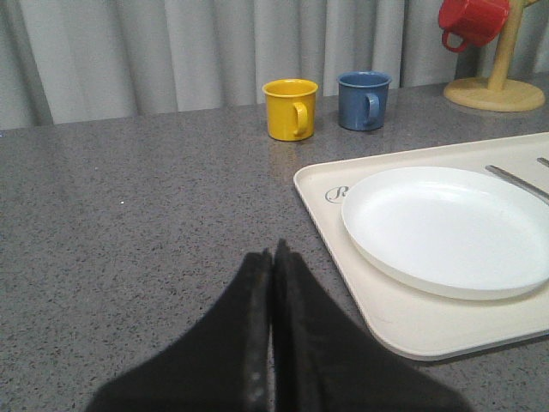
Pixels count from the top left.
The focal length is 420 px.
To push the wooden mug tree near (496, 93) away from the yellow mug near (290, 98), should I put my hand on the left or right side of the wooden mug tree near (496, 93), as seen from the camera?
left
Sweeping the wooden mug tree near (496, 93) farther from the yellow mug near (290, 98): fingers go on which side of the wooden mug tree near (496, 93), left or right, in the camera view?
left
